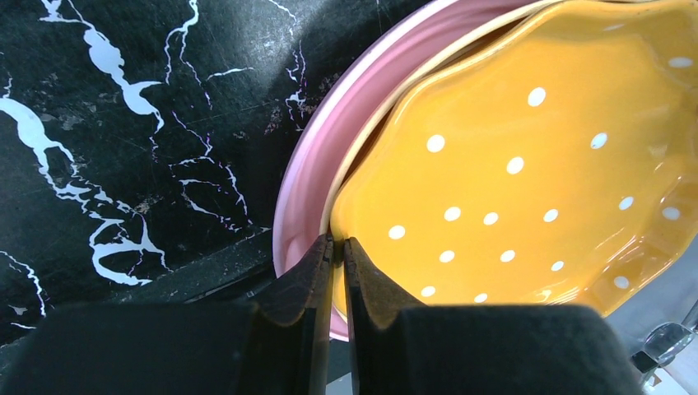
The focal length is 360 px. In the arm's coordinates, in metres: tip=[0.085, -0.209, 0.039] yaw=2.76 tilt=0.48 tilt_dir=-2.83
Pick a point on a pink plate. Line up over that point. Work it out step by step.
Pink plate: pixel (447, 18)
Where the gripper would land: (315, 206)
Offset right in the image ≈ 0.036 m
Offset up in the image ≈ 0.083 m
Image right, in the arm's axes = (cos(yaw), sin(yaw)) = (cos(2.76), sin(2.76)) = (-0.928, 0.372)
Image up, in the arm's axes = (-sin(yaw), cos(yaw)) = (-0.372, -0.928)
Move = offset right × image right + offset up × image up = 0.036 × (-0.928, 0.372) + 0.083 × (-0.372, -0.928) = (-0.064, -0.064) m
New position = tip + move = (0.085, -0.209) + (-0.064, -0.064) = (0.021, -0.273) m
Distance to move = √((-0.064)² + (-0.064)²) = 0.091 m
Lined up to begin with (within 0.02 m)? 0.091 ≥ 0.02, so no
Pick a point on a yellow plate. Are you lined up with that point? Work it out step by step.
Yellow plate: pixel (517, 199)
Where the gripper would land: (315, 206)
Offset right in the image ≈ 0.088 m
Offset up in the image ≈ 0.005 m
Image right, in the arm's axes = (cos(yaw), sin(yaw)) = (cos(2.76), sin(2.76)) = (-0.928, 0.372)
Image up, in the arm's axes = (-sin(yaw), cos(yaw)) = (-0.372, -0.928)
Move = offset right × image right + offset up × image up = 0.088 × (-0.928, 0.372) + 0.005 × (-0.372, -0.928) = (-0.084, 0.028) m
New position = tip + move = (0.085, -0.209) + (-0.084, 0.028) = (0.001, -0.181) m
Distance to move = √((-0.084)² + 0.028²) = 0.089 m
Lined up (within 0.02 m)? 0.089 ≥ 0.02, so no
